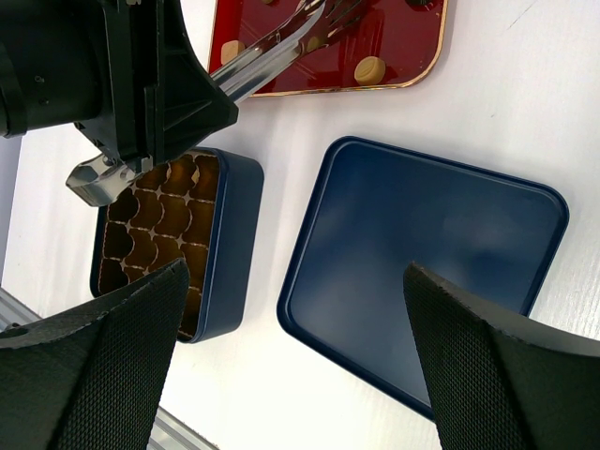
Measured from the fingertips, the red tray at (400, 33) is 25 cm away.
